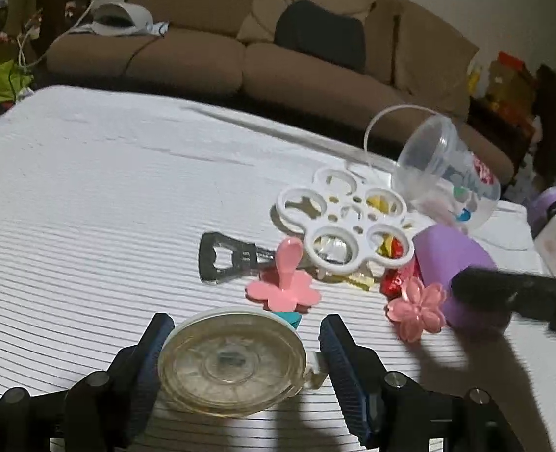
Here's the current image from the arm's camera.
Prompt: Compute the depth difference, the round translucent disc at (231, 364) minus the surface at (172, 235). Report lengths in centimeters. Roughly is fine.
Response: -9 cm

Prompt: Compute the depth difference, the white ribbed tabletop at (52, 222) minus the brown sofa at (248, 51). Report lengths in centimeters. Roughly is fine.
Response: -71 cm

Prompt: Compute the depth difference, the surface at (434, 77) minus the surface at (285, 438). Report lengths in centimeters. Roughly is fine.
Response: 111 cm

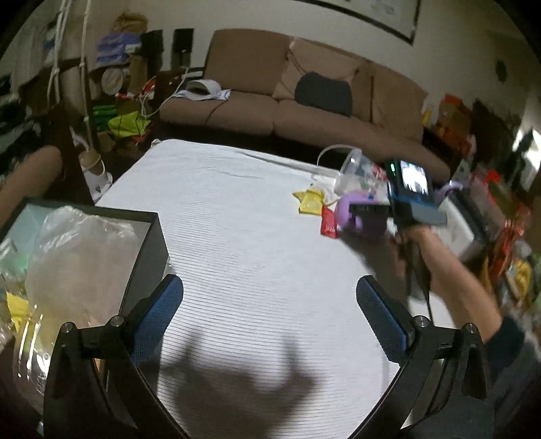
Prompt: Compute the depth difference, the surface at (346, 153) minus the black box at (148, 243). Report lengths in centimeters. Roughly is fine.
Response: 81 cm

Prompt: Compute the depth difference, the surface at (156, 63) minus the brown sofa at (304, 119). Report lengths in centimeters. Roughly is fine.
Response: 24 cm

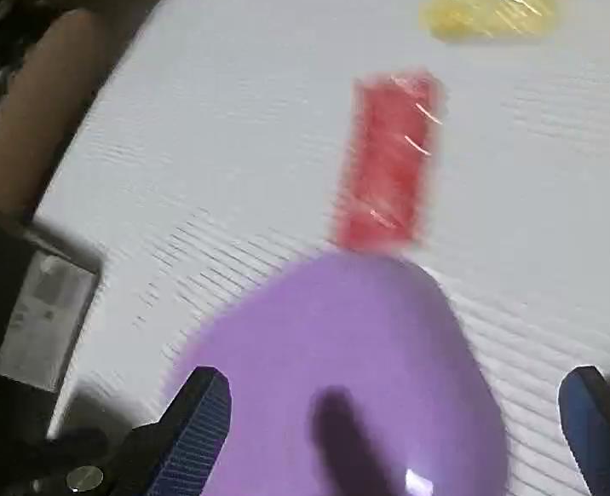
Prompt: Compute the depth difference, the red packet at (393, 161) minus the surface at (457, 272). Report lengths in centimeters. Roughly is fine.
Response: 3 cm

